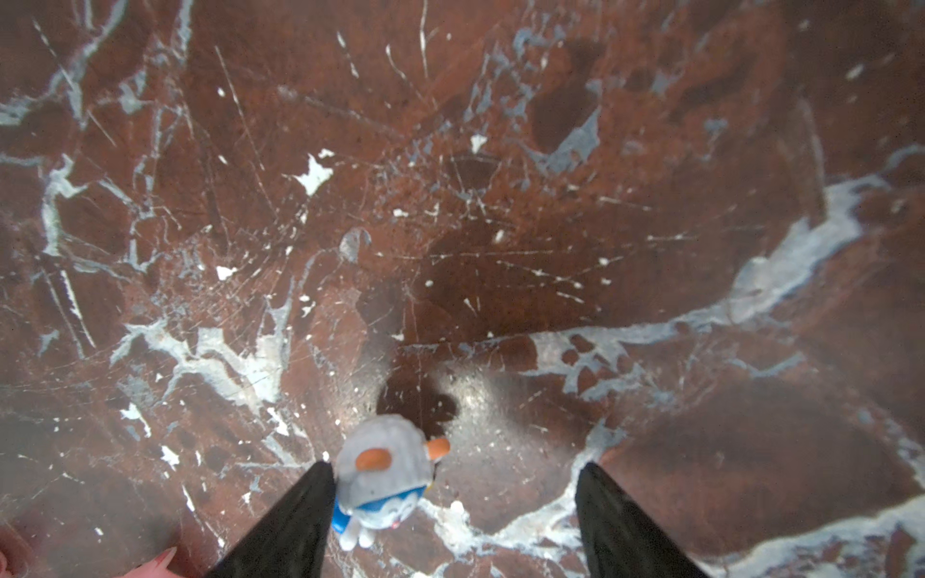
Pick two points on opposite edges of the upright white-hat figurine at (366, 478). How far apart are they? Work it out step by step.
Real span: about 2.8 cm
Edge pixels: (334, 461), (415, 505)
Span in the image = sqrt((415 - 334)^2 + (505 - 461)^2) = 92 px
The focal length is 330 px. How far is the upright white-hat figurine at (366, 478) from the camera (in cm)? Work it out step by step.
Distance = focal length * real span / span in the image = 330 * 2.8 / 92 = 10.0 cm
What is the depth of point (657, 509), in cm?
10.6
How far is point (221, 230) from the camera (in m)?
0.11
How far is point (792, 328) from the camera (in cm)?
8.6
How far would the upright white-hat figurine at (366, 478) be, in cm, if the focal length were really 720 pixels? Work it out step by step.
Distance = focal length * real span / span in the image = 720 * 2.8 / 92 = 21.9 cm
